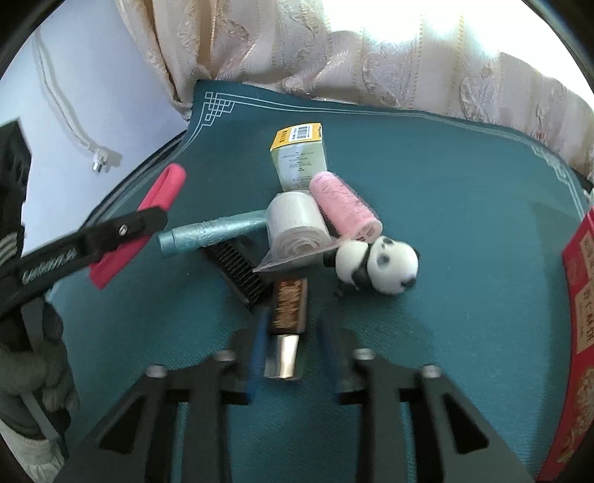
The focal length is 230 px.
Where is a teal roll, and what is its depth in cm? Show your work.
Location: (215, 232)
Opposite edges: (211, 220), (217, 243)
Size in pixels = sqrt((217 - 211)^2 + (243 - 220)^2) = 24 px
Real size ≈ 1.8 cm
Depth = focal length * real size / size in pixels = 230 * 1.8 / 24 = 17.2 cm
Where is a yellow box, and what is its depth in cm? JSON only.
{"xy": [299, 154], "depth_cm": 17.9}
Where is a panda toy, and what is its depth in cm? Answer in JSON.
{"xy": [378, 266], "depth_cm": 11.3}
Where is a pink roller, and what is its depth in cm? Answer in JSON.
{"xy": [343, 206], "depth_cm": 15.2}
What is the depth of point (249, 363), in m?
0.075
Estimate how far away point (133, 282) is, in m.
0.194
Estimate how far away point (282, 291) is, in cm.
12.5
